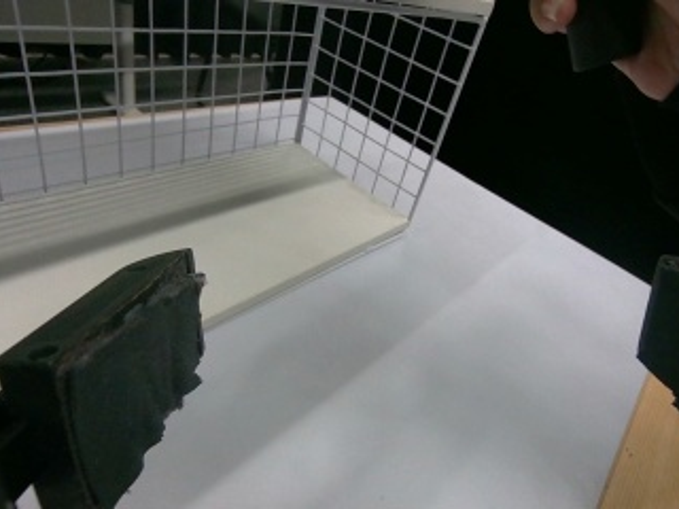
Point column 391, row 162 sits 537 millimeters from the camera.
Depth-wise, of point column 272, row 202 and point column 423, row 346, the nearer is point column 423, row 346.
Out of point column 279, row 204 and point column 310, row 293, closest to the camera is point column 310, row 293.
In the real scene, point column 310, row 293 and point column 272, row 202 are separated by 95 millimeters, point to point.
